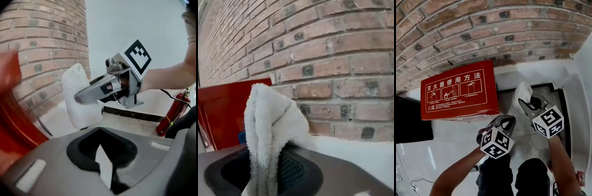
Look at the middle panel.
[INFO] range to the cloth at pixel 265,123: 7.2 cm
[INFO] the red panel at pixel 221,111 depth (from camera): 12.4 cm
[INFO] distance camera to the surface at 281,43: 29.4 cm
[INFO] the surface at 291,64 range from camera: 29.6 cm
[INFO] the surface at 257,45 depth value: 33.5 cm
